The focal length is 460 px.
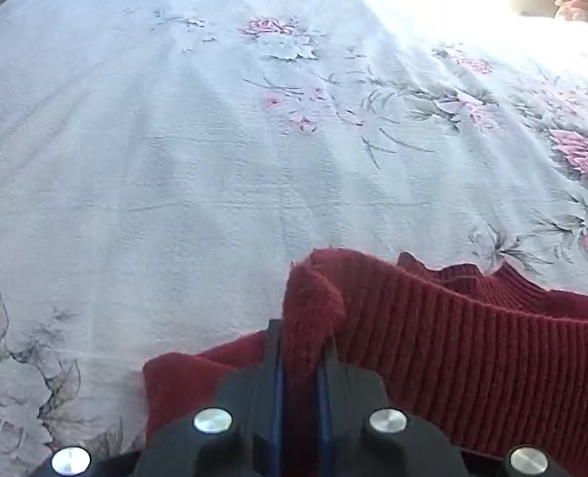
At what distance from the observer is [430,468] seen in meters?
0.066

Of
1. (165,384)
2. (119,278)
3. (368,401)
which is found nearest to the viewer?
(368,401)

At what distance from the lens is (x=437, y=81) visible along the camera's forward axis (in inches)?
28.53

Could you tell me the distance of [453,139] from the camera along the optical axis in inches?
23.56

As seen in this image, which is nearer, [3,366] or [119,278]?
[3,366]

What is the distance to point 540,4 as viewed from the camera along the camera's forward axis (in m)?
1.495

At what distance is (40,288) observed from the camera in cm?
33.8

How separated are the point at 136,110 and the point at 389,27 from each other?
0.597m

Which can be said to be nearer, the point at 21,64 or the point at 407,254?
the point at 407,254

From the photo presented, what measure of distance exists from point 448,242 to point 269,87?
1.183ft

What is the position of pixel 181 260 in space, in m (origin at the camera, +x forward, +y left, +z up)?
(0.395, 0.099, -0.019)

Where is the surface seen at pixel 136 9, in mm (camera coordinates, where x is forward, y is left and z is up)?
(817, 327, 470)

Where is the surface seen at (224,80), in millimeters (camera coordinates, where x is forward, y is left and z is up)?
(650, 104, 236)

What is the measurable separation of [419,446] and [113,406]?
25.9 centimetres

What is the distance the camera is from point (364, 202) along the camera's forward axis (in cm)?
47.9

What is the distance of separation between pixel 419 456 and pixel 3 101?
689 millimetres

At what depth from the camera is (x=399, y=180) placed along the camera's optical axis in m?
0.515

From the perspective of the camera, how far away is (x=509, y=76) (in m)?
0.787

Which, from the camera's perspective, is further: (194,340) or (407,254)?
(407,254)

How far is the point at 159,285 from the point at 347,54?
1.901 ft

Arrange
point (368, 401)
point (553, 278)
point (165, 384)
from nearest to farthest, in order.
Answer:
point (368, 401) < point (165, 384) < point (553, 278)

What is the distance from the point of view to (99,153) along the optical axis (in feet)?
1.609

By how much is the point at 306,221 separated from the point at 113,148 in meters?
0.248
